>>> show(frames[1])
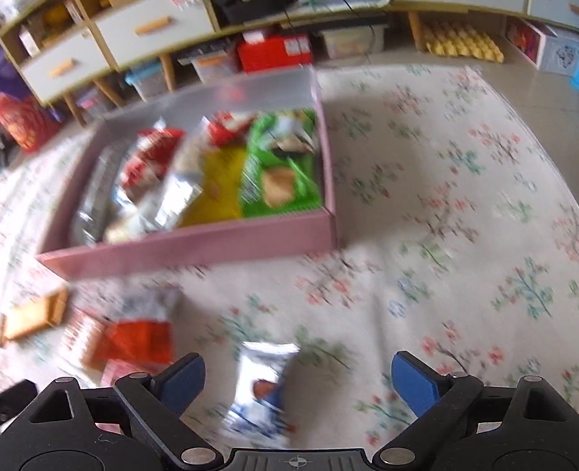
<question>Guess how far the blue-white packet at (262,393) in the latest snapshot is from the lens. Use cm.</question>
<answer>About 17.4 cm</answer>
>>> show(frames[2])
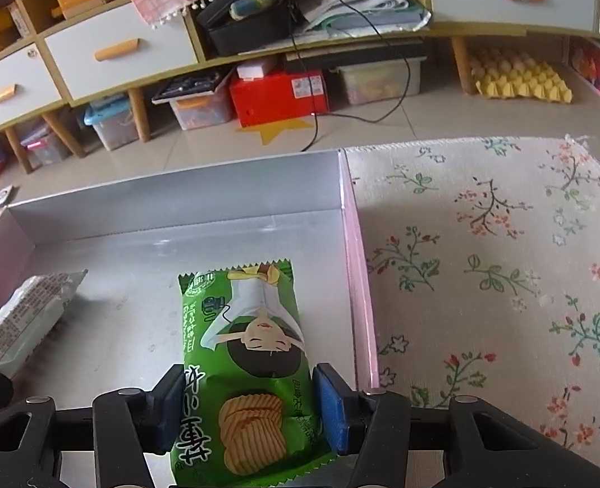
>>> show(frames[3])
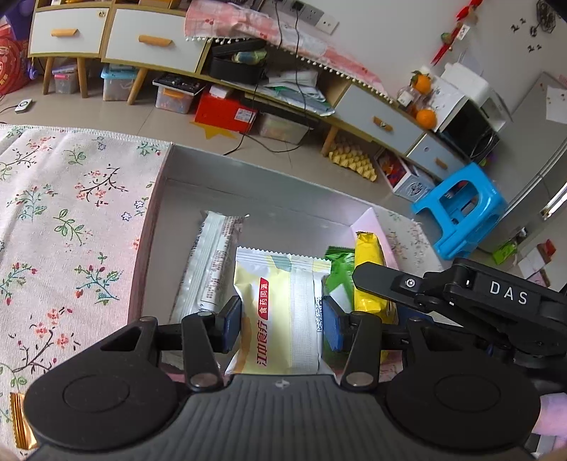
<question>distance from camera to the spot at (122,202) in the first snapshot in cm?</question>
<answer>About 27.0 cm</answer>
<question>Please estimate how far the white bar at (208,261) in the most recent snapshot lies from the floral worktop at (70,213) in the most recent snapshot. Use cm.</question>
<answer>About 13.8 cm</answer>
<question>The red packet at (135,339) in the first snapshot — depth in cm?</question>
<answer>About 19.2 cm</answer>
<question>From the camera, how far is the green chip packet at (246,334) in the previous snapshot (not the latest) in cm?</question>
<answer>About 12.9 cm</answer>
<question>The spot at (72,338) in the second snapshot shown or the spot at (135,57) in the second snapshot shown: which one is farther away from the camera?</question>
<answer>The spot at (135,57) in the second snapshot shown</answer>
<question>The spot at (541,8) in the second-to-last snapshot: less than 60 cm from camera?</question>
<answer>No</answer>
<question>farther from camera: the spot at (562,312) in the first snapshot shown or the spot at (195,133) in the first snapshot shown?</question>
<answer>The spot at (195,133) in the first snapshot shown</answer>
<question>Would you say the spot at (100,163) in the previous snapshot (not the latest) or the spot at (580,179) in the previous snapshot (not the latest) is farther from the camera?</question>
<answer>The spot at (100,163) in the previous snapshot (not the latest)</answer>
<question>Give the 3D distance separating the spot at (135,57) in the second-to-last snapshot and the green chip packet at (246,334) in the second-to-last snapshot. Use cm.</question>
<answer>About 95.9 cm</answer>
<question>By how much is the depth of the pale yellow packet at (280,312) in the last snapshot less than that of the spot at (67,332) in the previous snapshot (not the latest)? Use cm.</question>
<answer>8.7 cm</answer>
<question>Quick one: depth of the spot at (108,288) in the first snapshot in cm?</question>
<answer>About 25.4 cm</answer>
